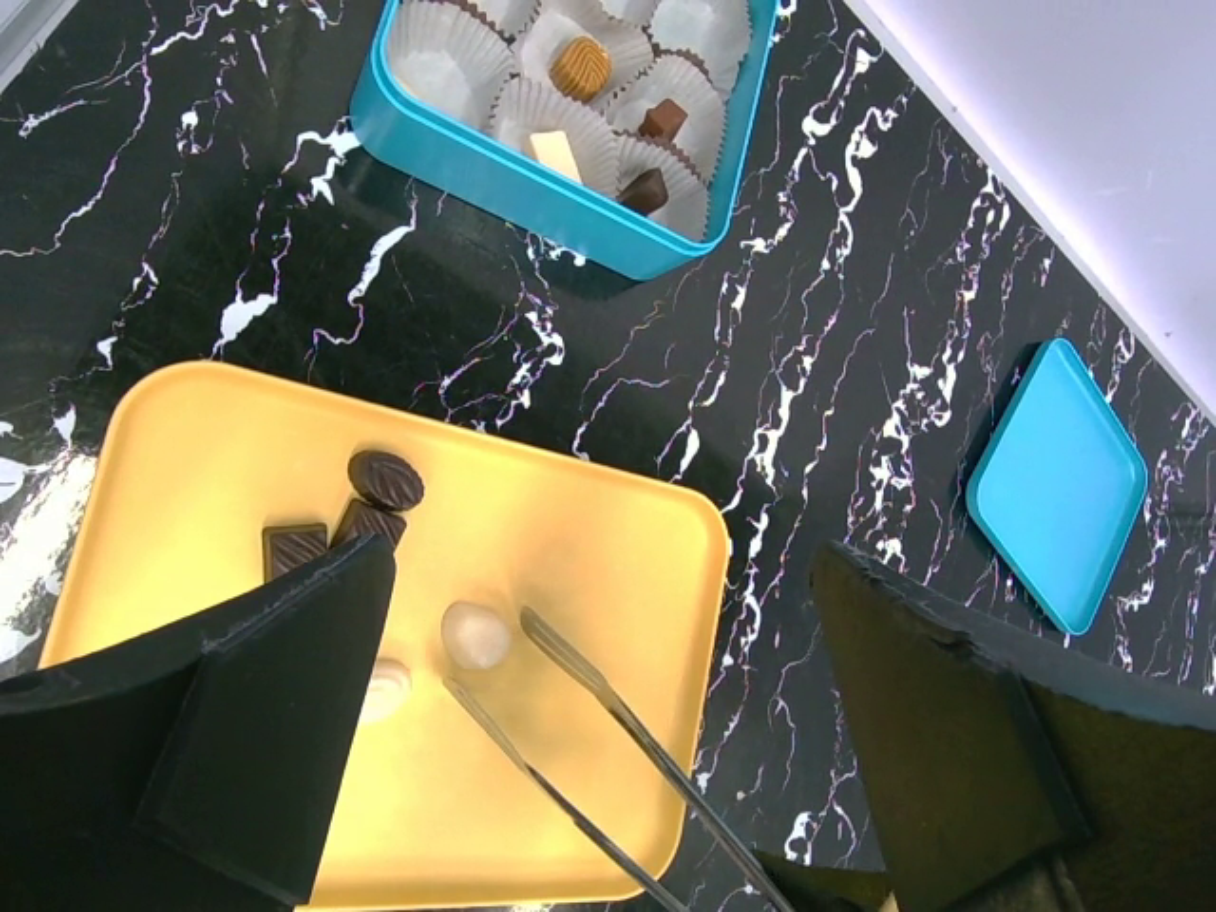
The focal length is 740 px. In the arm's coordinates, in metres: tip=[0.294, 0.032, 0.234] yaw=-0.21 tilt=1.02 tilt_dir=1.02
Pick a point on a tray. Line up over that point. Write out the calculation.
Tray: at (217, 451)
Going straight down, the gripper lands at: (372, 531)
Gap right in the image: about -0.066 m
Gap up in the image: about 0.034 m
Image right, in the arm's axes = (cos(yaw), sin(yaw)) = (cos(-0.21), sin(-0.21)) = (0.978, -0.208)
Image up, in the arm's axes = (-sin(yaw), cos(yaw)) = (0.208, 0.978)
Move = gap right * image right + gap up * image up = -0.066 * (0.978, -0.208) + 0.034 * (0.208, 0.978) = (-0.057, 0.047) m
Target = tip + move = (0.294, 0.032) + (-0.057, 0.047) = (0.237, 0.079) m
Distance to move = sqrt((-0.057)^2 + 0.047^2) = 0.074 m
Lined up already (within 0.02 m)? 0.074 >= 0.02, so no
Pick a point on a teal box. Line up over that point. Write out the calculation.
Teal box: at (403, 132)
Going straight down, the gripper lands at: (372, 531)
Gap right in the image: about -0.002 m
Gap up in the image: about 0.176 m
Image right, in the arm's axes = (cos(yaw), sin(yaw)) = (cos(-0.21), sin(-0.21)) = (0.978, -0.208)
Image up, in the arm's axes = (-sin(yaw), cos(yaw)) = (0.208, 0.978)
Move = gap right * image right + gap up * image up = -0.002 * (0.978, -0.208) + 0.176 * (0.208, 0.978) = (0.035, 0.173) m
Target = tip + move = (0.294, 0.032) + (0.035, 0.173) = (0.329, 0.205) m
Distance to move = sqrt(0.035^2 + 0.173^2) = 0.177 m
Lined up already (within 0.02 m)? 0.177 >= 0.02, so no
